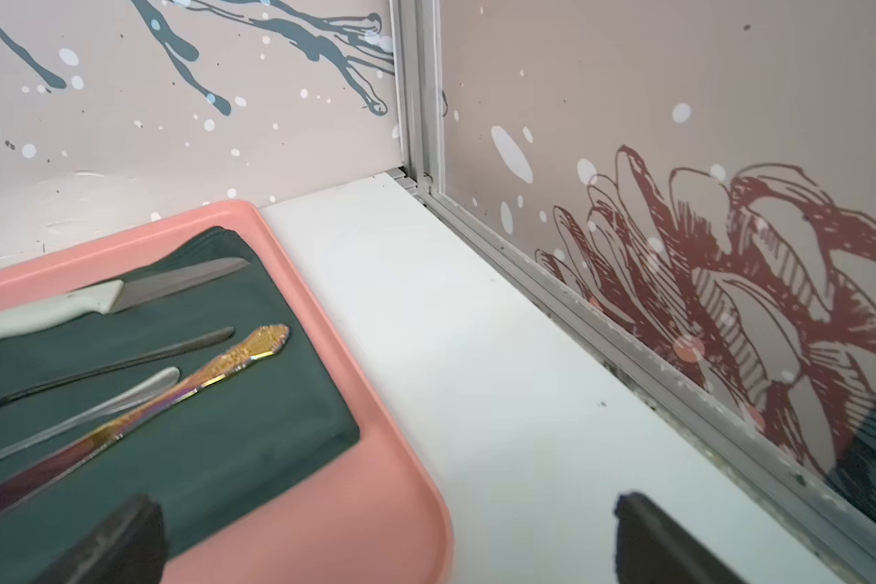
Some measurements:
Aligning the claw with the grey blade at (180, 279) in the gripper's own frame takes 161 millimeters left and 95 millimeters down.
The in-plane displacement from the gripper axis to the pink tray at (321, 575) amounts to 26 millimeters left and 111 millimeters down.
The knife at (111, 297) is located 329 millimeters from the end effector's fingertips.
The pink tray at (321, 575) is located 127 millimeters from the end effector's fingertips.
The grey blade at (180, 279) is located 316 millimeters from the end effector's fingertips.
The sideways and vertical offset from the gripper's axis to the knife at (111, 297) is 207 millimeters left and 98 millimeters down.
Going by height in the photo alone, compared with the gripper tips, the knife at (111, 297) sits higher.
